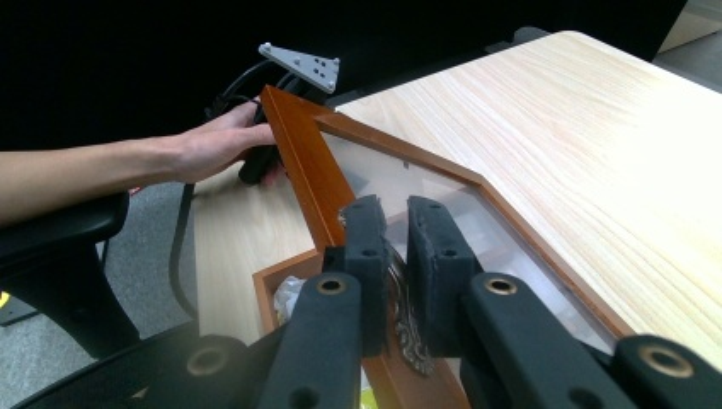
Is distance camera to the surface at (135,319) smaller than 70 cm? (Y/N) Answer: N
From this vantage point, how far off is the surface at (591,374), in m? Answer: approx. 0.051 m
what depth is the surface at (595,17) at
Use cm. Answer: approx. 103.6 cm
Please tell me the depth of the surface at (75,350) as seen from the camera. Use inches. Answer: approx. 43.0 in
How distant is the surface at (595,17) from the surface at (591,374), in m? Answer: approx. 1.291 m
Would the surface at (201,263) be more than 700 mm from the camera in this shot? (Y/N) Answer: N
